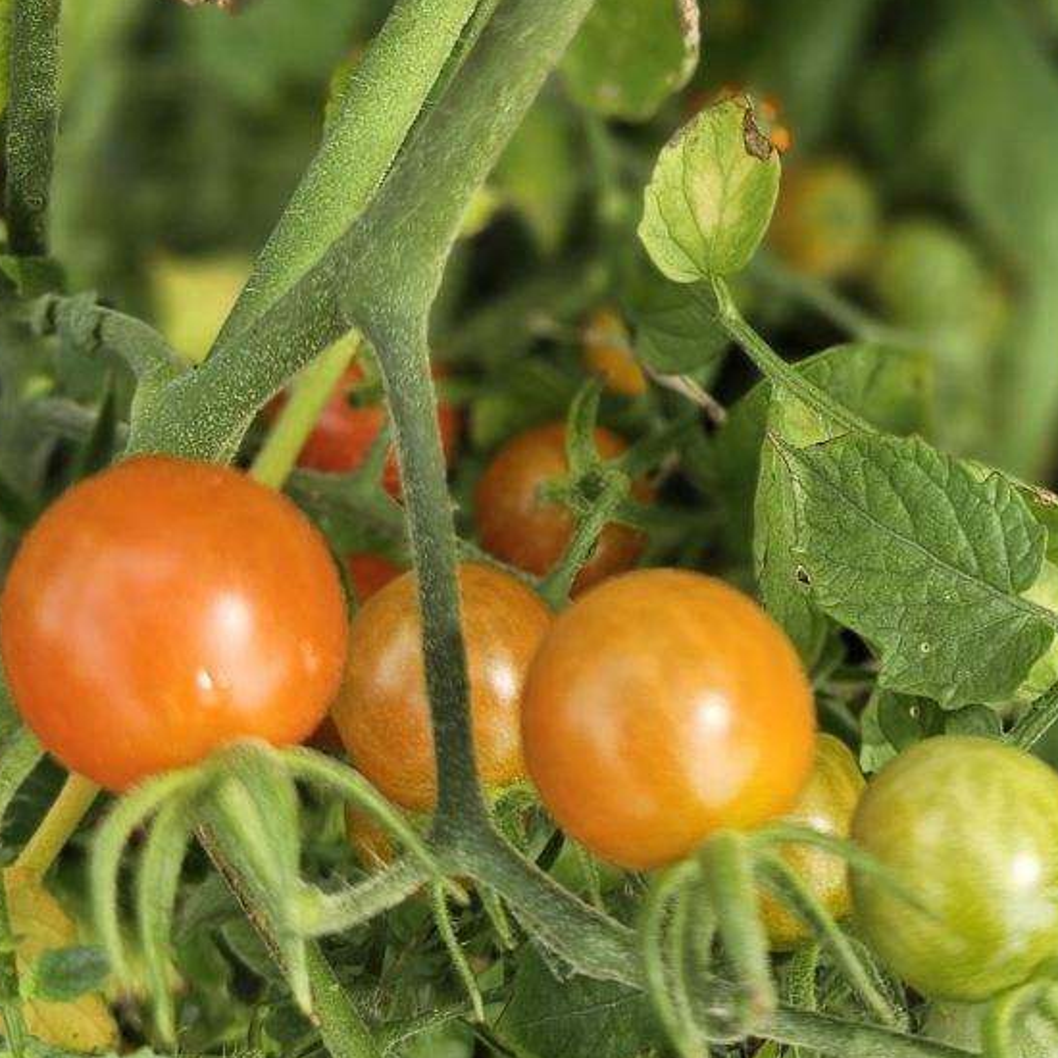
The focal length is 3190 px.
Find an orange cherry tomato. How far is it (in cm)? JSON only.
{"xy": [170, 620], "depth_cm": 24.8}
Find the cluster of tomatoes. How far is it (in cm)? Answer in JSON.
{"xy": [545, 689], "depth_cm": 25.2}
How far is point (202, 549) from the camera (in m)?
0.252
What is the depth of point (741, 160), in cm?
29.3
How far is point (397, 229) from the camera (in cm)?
28.4
